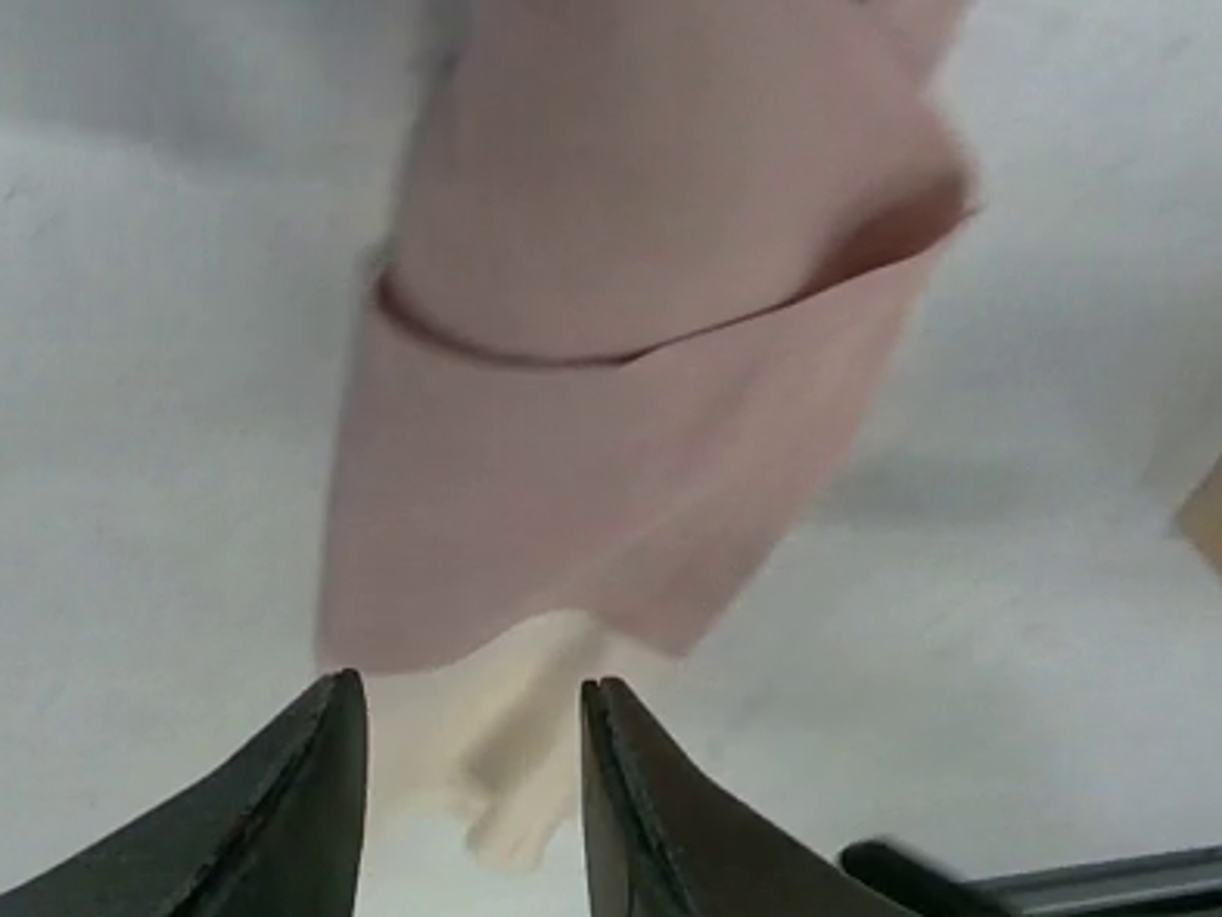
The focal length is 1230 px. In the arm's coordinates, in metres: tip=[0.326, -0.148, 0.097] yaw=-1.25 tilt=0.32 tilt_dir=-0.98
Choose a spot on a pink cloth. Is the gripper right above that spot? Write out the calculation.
Pink cloth: pixel (688, 175)
Spot straight below the gripper: (340, 296)
Offset right in the picture: about 0.058 m
Offset up in the picture: about 0.016 m
Picture right, in the arm's axes = (cos(yaw), sin(yaw)) = (cos(-1.25), sin(-1.25)) = (0.315, -0.949)
Picture up, in the arm's axes = (-sin(yaw), cos(yaw)) = (0.949, 0.315)
Move = offset right * picture right + offset up * picture up = 0.058 * (0.315, -0.949) + 0.016 * (0.949, 0.315) = (0.033, -0.050) m
Goal = tip + move = (0.326, -0.148) + (0.033, -0.050) = (0.359, -0.198) m
Distance to move = sqrt(0.033^2 + (-0.050)^2) = 0.060 m
Lined up (within 0.02 m)? 0.060 >= 0.02, so no
